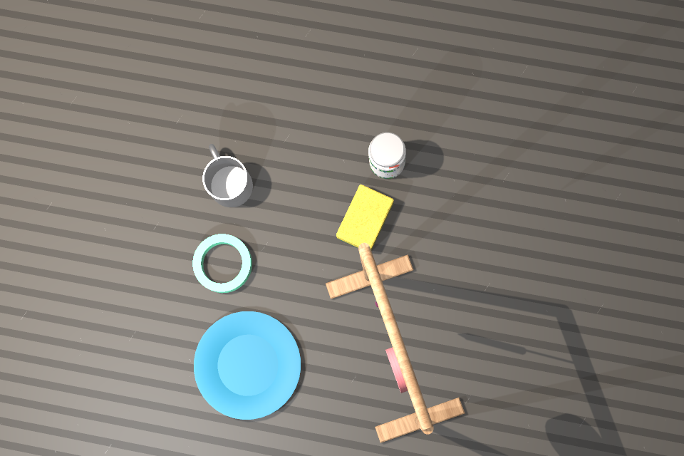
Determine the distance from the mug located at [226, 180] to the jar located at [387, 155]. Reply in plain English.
distance from the mug located at [226, 180] to the jar located at [387, 155] is roughly 0.32 meters
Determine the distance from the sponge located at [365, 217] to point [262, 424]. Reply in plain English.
distance from the sponge located at [365, 217] to point [262, 424] is roughly 0.42 meters
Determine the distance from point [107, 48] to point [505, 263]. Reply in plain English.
distance from point [107, 48] to point [505, 263] is roughly 0.86 meters
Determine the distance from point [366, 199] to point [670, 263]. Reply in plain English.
distance from point [366, 199] to point [670, 263] is roughly 0.57 meters
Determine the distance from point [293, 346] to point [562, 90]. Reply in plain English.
distance from point [293, 346] to point [562, 90] is roughly 0.69 meters
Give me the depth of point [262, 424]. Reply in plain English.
The image puts point [262, 424] at a depth of 1.98 meters.
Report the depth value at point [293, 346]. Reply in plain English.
From the viewpoint of this photo, point [293, 346] is 1.98 meters away.
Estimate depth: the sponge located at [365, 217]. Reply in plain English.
Along the camera's viewing axis, the sponge located at [365, 217] is 1.99 meters out.
